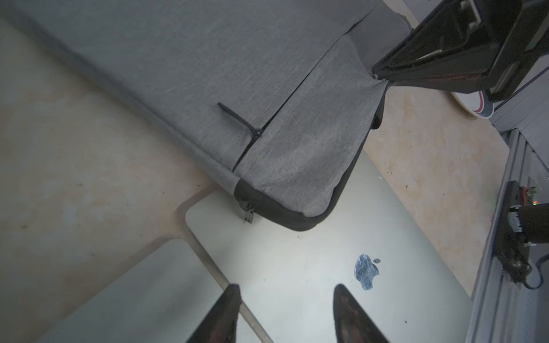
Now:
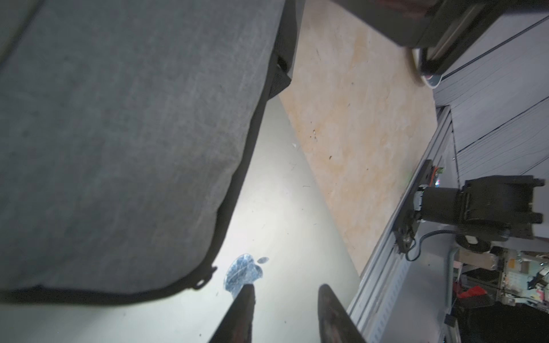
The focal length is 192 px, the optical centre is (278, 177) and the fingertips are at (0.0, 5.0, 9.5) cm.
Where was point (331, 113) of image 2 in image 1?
[399, 154]
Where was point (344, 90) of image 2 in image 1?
[404, 137]
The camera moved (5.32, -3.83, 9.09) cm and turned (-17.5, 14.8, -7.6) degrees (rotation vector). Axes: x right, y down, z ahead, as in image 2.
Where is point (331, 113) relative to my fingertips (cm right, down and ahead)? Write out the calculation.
In image 1: (399, 154)
Lens distortion: small
Without the rotation = (399, 154) rotated by (17.5, -14.8, 7.6) degrees = (349, 110)
Shift in x = 349 - 331 = 18 px
Pixels from centre = 349 - 278 = 71 px
Depth = (focal length · move right - pixels from centre · move ahead) / shift = (192 · 5.32 - 71 · 9.09) / 18 = (1021.44 - 645.39) / 18 = 376.05 / 18 = 20.9 cm
Right of the camera ≈ 5.8 cm
Down from the camera ≈ -6.5 cm
Offset = (right, down, depth) - fingertips = (5.8, -6.5, 20.9) - (0.0, 5.0, 9.5) = (5.8, -11.5, 11.4) cm
Between the fingers? no
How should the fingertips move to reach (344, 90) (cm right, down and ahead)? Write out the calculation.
In image 1: (404, 137)
Lens distortion: small, but non-square pixels can throw off triangulation
Depth by eye ≈ 23.1 cm
Right of the camera ≈ 8.0 cm
Down from the camera ≈ -9.8 cm
Offset = (right, down, depth) - fingertips = (8.0, -9.8, 23.1) - (0.0, 5.0, 9.5) = (8.0, -14.8, 13.6) cm
Between the fingers? no
